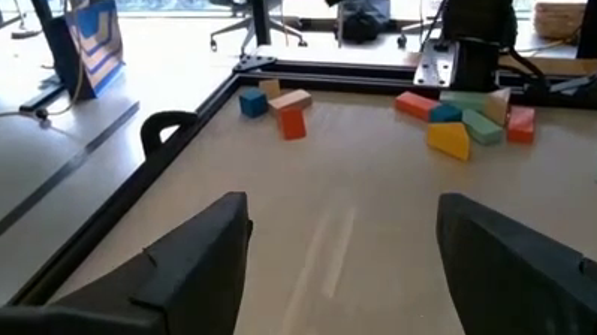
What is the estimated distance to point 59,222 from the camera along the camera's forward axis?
1974 millimetres

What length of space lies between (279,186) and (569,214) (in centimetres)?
30.2

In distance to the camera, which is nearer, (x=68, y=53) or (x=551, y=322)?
(x=551, y=322)

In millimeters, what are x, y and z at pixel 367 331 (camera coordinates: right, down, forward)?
(55, 131, 399)

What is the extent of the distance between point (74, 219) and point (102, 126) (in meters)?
0.787

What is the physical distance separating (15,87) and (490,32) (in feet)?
10.754

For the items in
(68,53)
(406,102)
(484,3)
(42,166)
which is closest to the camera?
(484,3)

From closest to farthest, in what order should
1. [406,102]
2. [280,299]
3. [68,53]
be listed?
[280,299] < [406,102] < [68,53]

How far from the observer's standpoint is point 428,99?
2.209 ft

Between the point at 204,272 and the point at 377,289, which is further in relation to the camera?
the point at 377,289

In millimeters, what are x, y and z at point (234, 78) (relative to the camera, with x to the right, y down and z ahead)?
(-105, -145, 778)

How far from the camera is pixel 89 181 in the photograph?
220.5 centimetres

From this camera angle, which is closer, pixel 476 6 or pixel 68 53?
pixel 476 6

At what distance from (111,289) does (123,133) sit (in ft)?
8.653

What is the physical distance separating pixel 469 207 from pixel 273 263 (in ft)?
1.258

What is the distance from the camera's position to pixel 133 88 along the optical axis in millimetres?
2970

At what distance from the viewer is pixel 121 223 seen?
0.529m

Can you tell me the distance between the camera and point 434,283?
1.422ft

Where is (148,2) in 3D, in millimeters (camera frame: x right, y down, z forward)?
(-1147, -1266, 3597)

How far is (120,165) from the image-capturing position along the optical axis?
7.537 ft

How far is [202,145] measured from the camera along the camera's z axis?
0.644m

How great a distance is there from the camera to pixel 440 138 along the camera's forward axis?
59.2 centimetres

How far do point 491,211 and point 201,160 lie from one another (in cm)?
54.8
